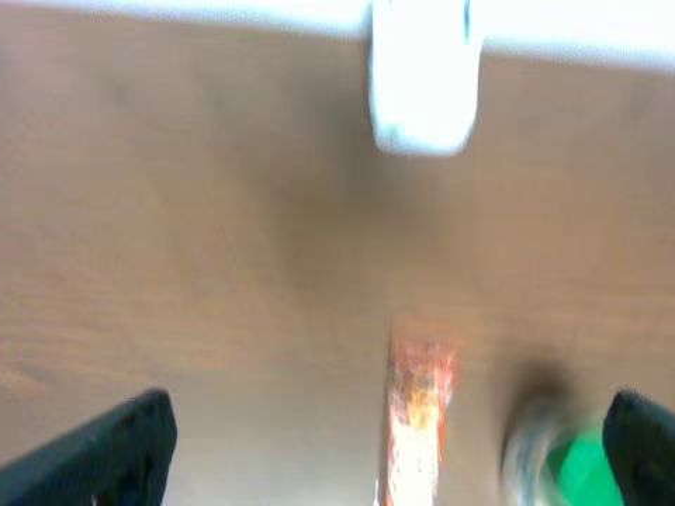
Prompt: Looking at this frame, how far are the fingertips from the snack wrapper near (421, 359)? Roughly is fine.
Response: 0.28m.

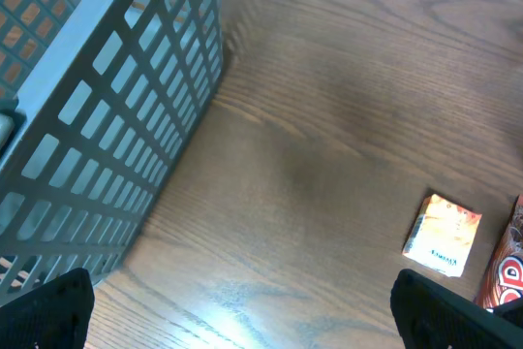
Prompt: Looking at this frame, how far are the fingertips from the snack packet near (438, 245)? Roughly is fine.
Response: 0.32m.

